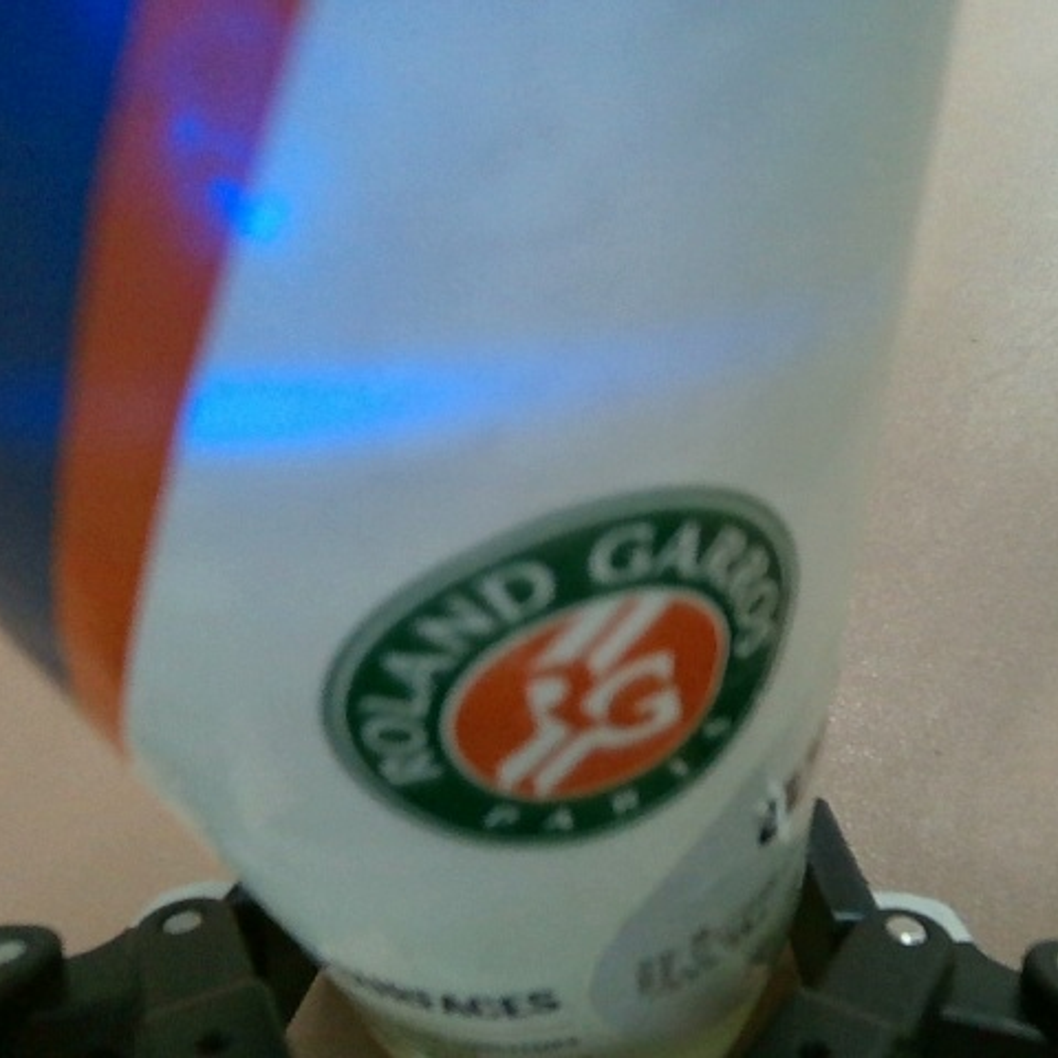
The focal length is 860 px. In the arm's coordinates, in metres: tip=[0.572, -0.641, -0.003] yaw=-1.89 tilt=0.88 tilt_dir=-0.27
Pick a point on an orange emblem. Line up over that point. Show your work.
Orange emblem: at (565, 695)
Where the gripper would land: (570, 861)
Offset right in the image ≈ 0.012 m
Offset up in the image ≈ -0.031 m, after correcting for the viewing angle (in raw pixels, the point is above the landing spot)
Image right, in the arm's axes = (cos(yaw), sin(yaw)) = (cos(-1.89), sin(-1.89)) = (-0.314, -0.949)
Image up, in the arm's axes = (-sin(yaw), cos(yaw)) = (0.949, -0.314)
Move = offset right × image right + offset up × image up = 0.012 × (-0.314, -0.949) + (-0.031) × (0.949, -0.314) = (-0.033, -0.002) m
Goal = tip + move = (0.572, -0.641) + (-0.033, -0.002) = (0.539, -0.643) m
Distance to move = √((-0.033)² + (-0.002)²) = 0.033 m
Lined up before the move (within 0.02 m)? 0.033 ≥ 0.02, so no
